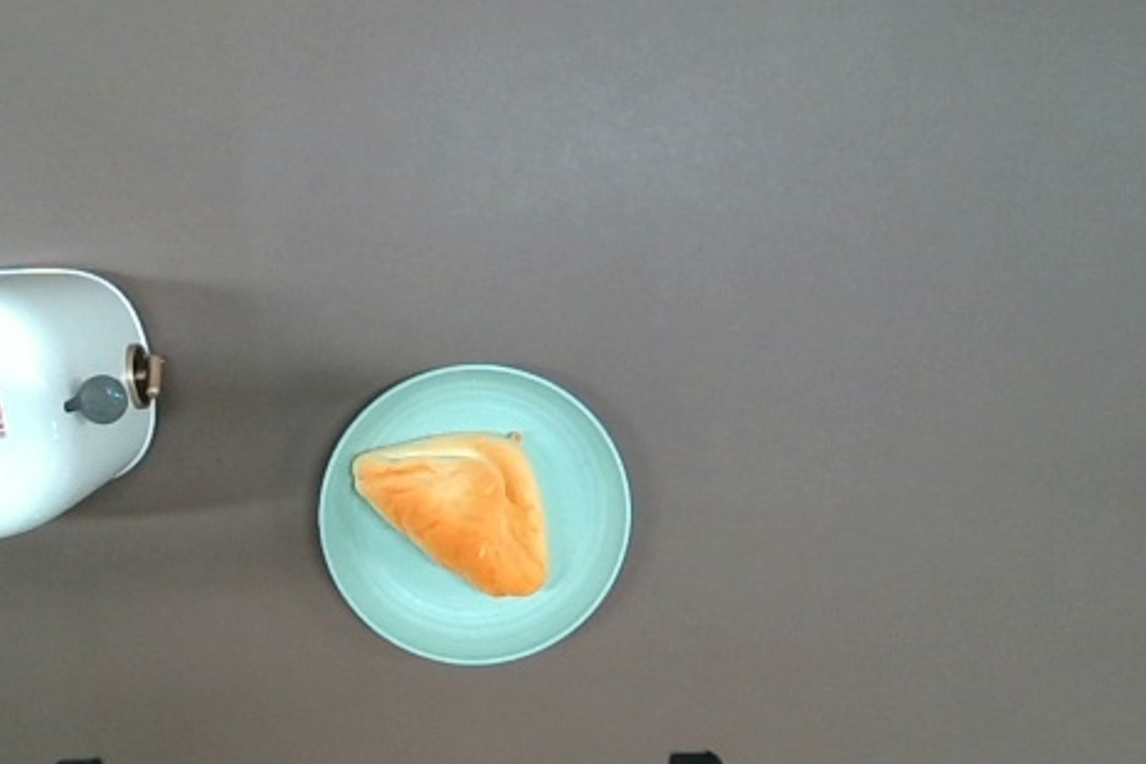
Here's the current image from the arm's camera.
the green plate real width = 0.200 meters.
